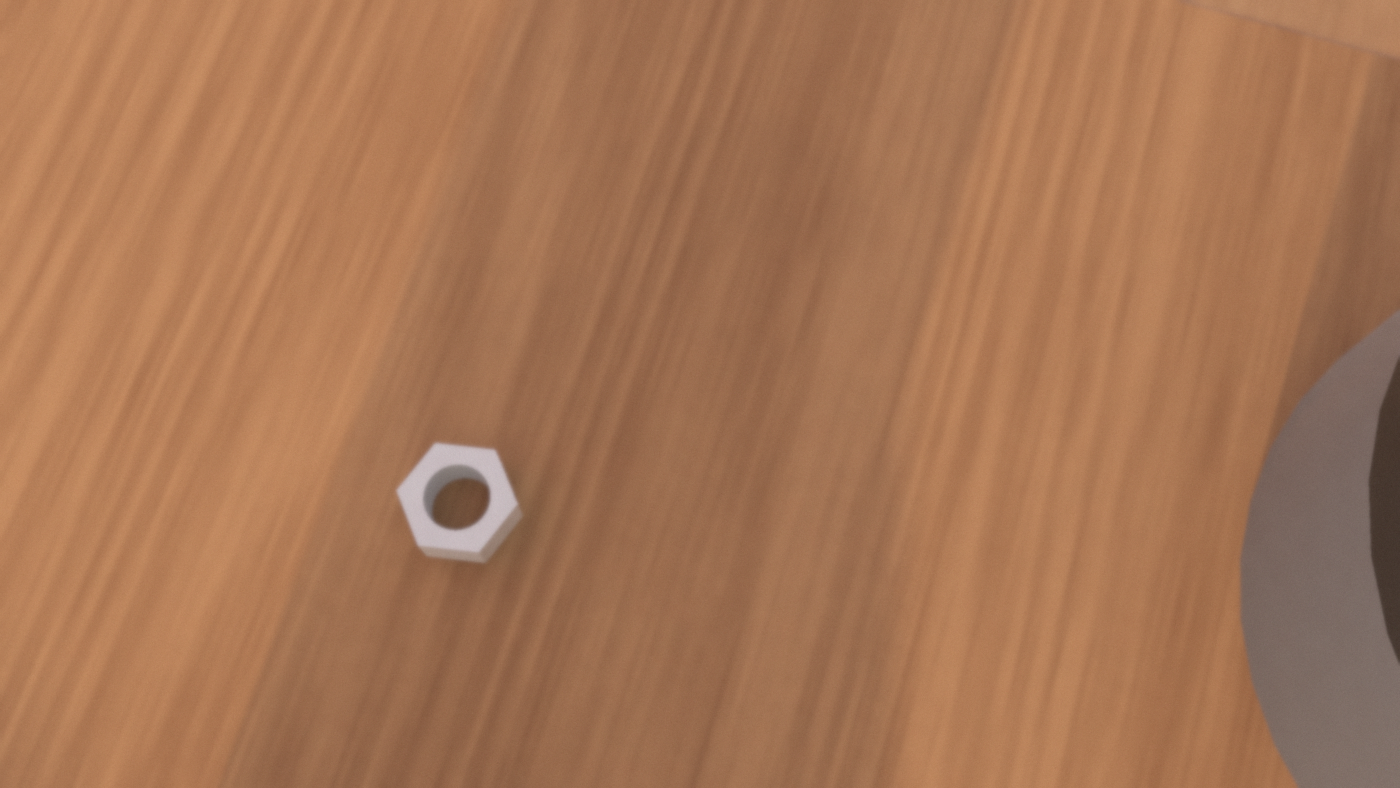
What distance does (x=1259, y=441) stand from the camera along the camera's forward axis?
20.3 cm

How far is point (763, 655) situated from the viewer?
19.5 centimetres

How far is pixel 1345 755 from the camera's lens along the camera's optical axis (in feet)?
0.570

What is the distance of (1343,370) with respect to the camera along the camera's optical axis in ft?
0.618

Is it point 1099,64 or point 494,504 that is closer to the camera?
point 494,504

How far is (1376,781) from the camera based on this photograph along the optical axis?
0.555 ft

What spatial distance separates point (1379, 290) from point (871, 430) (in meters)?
0.070

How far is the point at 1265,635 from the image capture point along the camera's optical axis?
0.618 feet

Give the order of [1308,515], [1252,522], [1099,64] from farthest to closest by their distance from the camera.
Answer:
[1099,64] → [1252,522] → [1308,515]

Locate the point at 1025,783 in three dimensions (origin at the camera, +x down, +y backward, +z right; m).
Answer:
(0.046, -0.191, 0.039)

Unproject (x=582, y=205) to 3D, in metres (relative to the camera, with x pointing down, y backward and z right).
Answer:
(-0.025, -0.212, -0.016)

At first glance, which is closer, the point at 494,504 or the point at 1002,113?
the point at 494,504

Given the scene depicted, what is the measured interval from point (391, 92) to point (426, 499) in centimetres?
5.9

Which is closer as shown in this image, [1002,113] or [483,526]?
[483,526]

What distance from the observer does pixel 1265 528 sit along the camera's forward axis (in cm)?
19.1

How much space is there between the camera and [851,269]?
0.210 metres

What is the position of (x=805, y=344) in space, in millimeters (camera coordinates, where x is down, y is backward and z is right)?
(-6, -207, 14)

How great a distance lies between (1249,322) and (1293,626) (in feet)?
0.149

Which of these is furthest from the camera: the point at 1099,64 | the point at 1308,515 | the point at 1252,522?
the point at 1099,64

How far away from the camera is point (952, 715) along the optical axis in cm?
19.3

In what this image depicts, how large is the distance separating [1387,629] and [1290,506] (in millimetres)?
30

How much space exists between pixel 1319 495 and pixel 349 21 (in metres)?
0.140

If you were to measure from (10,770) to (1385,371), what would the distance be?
16.3cm
